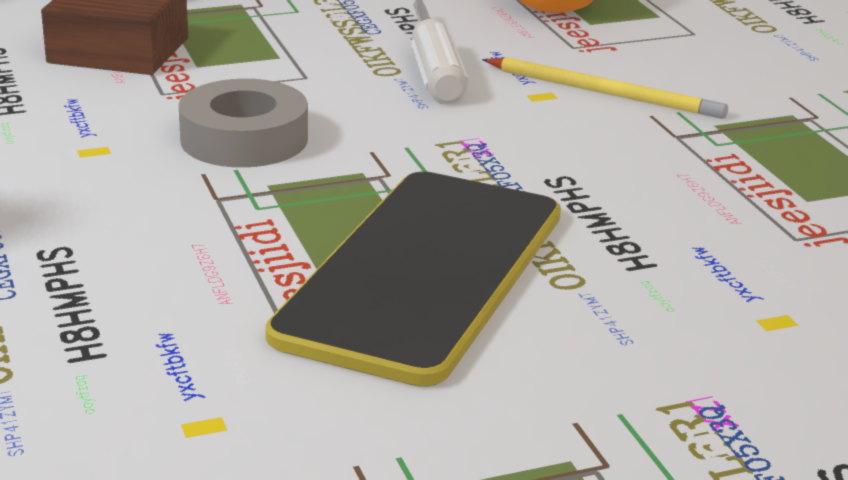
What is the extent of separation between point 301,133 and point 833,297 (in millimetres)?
260

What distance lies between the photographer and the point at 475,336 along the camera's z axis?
598 millimetres

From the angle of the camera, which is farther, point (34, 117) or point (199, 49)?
point (199, 49)

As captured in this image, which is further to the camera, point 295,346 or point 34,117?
point 34,117

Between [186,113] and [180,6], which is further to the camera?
[180,6]

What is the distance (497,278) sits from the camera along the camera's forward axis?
2.056 ft

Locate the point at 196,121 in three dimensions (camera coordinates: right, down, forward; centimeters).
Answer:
(-10.7, -5.6, 72.5)

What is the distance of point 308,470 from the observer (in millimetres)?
526

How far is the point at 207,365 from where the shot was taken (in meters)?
0.580

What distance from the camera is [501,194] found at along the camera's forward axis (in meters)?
0.692

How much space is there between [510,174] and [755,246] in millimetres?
122

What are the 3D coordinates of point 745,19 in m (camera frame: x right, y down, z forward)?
(0.191, -0.131, 0.918)

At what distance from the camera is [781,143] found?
2.517 ft

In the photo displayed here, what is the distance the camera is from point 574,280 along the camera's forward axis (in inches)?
25.33

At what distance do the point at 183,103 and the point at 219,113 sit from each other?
22 mm

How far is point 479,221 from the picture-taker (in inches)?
26.33

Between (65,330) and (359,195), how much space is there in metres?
0.162
